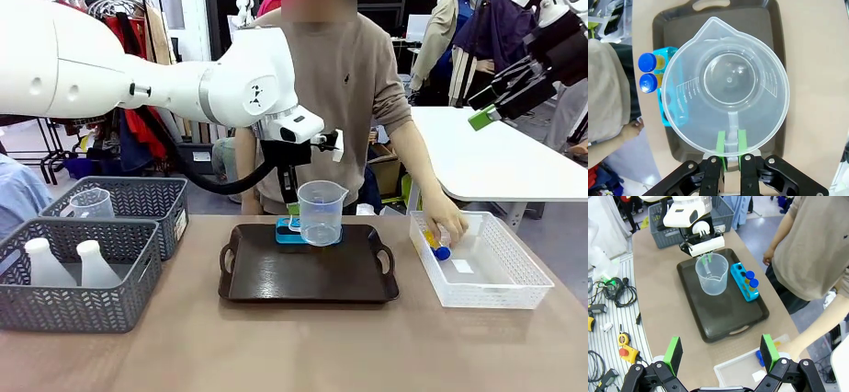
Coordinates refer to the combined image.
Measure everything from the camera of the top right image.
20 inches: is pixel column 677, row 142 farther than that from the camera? No
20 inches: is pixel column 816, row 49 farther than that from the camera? No
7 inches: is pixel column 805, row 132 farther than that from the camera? Yes
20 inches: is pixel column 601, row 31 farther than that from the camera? Yes
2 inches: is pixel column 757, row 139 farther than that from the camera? Yes
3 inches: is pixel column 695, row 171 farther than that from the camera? Yes
